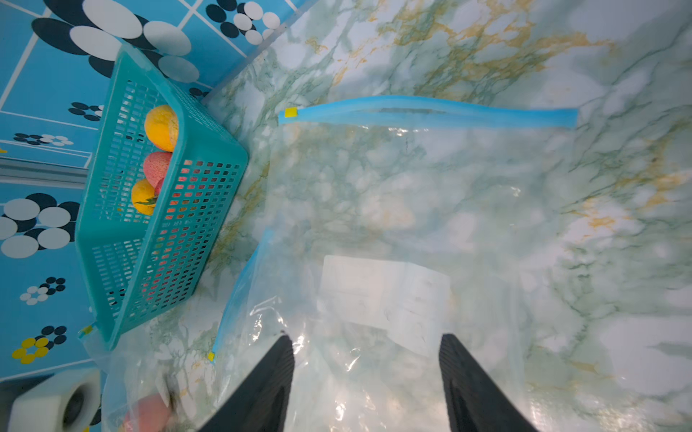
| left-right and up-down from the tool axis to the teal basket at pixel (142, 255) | left 268 millimeters, down 89 millimeters |
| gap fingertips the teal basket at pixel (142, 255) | 333 millimeters |
